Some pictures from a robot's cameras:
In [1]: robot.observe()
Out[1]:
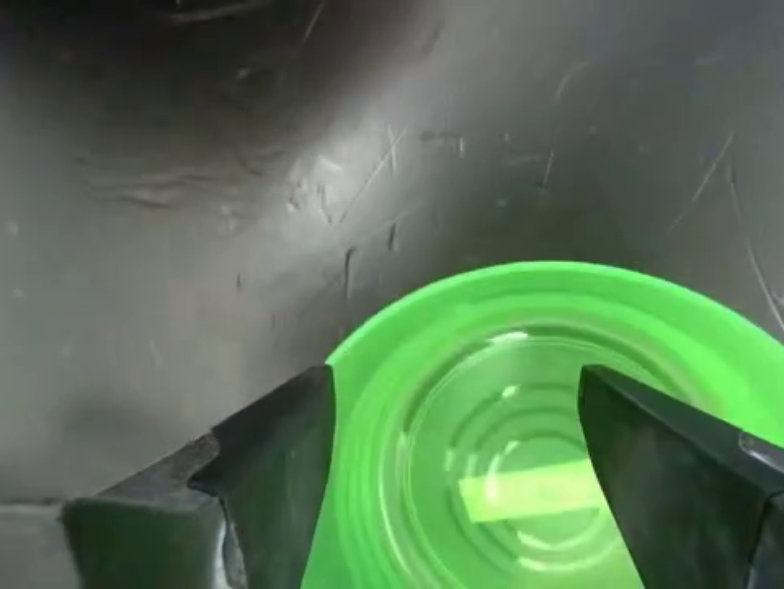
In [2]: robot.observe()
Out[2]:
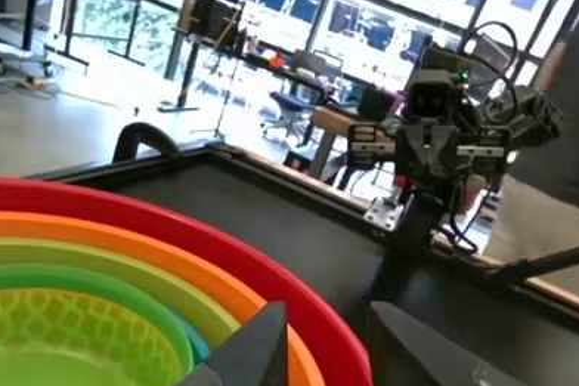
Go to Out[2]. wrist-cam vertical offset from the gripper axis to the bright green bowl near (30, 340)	down 65 millimeters
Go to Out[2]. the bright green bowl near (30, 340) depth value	226 millimeters
